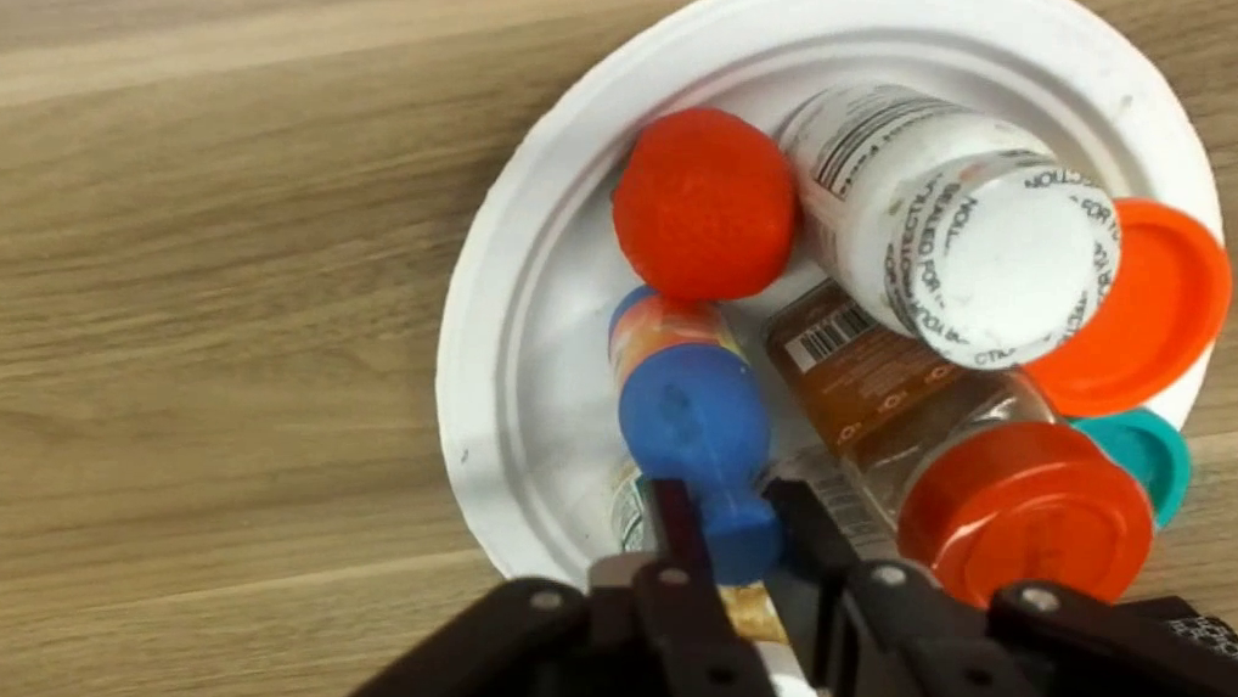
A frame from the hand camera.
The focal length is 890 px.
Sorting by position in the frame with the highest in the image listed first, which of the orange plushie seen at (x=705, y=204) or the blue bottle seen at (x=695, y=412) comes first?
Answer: the orange plushie
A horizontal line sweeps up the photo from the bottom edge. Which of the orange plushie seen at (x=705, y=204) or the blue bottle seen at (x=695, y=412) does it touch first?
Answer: the blue bottle
